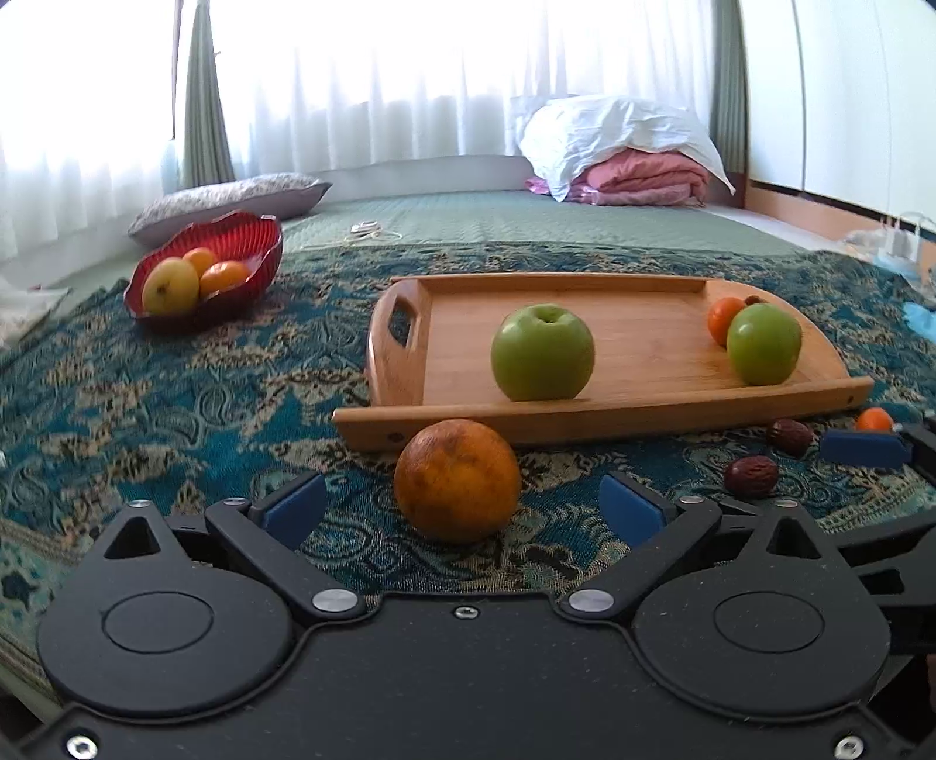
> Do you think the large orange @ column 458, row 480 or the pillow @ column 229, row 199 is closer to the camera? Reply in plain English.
That's the large orange.
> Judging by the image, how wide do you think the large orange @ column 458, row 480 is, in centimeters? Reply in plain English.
Approximately 5.0 cm.
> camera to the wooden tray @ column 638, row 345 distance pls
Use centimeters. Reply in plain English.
It's about 32.2 cm away.
